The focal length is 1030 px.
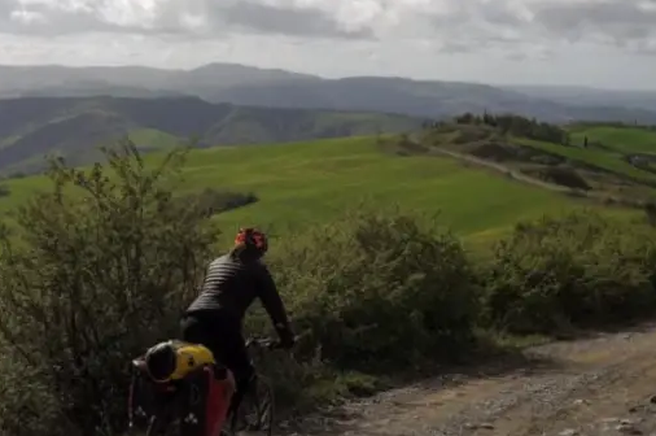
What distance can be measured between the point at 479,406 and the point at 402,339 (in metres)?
3.36

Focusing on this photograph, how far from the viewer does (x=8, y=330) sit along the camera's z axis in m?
11.8

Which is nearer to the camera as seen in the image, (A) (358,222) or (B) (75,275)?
(B) (75,275)

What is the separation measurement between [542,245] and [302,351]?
11.4 m

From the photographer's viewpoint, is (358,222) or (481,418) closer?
(481,418)

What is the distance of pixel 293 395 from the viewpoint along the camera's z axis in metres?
12.7

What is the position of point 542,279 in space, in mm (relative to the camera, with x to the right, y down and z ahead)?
(4808, 1376, 23255)

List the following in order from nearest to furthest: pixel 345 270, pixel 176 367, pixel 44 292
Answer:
pixel 176 367 < pixel 44 292 < pixel 345 270

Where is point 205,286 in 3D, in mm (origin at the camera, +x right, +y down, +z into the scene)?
(-1084, 600, 9174)

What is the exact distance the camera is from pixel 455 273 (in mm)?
18118

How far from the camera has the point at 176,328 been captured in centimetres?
1226

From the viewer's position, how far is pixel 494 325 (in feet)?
71.0

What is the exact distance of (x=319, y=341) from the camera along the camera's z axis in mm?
15062

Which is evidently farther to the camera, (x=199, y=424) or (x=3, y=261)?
(x=3, y=261)

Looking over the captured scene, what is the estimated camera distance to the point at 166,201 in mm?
12865

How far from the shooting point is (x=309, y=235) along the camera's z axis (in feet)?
55.9

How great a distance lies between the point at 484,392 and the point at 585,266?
1157cm

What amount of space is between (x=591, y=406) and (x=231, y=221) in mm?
48887

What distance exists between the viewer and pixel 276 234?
61.7 feet

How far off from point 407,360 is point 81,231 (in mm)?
5930

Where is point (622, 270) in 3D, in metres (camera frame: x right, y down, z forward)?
(7.49, 1.33, 26.35)

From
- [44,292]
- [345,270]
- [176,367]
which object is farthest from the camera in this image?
[345,270]

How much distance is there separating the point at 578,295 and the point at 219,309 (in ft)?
55.0
